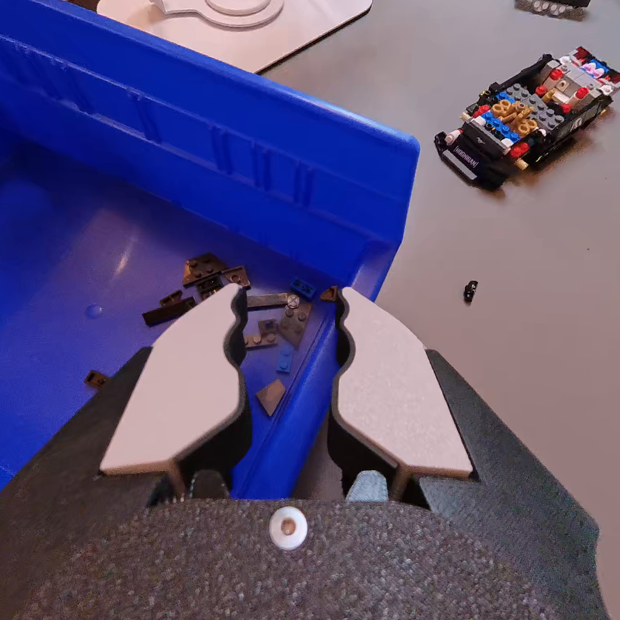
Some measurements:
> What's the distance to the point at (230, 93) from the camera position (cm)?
Around 13.2 cm.
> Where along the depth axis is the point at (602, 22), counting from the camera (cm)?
Estimated at 32.6 cm.
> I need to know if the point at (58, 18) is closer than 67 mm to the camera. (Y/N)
N
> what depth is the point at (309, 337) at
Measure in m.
The point at (309, 337) sits about 0.196 m away.
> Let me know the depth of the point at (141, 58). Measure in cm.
The depth is 13.5 cm.
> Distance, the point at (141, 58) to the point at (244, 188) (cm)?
6.9 cm
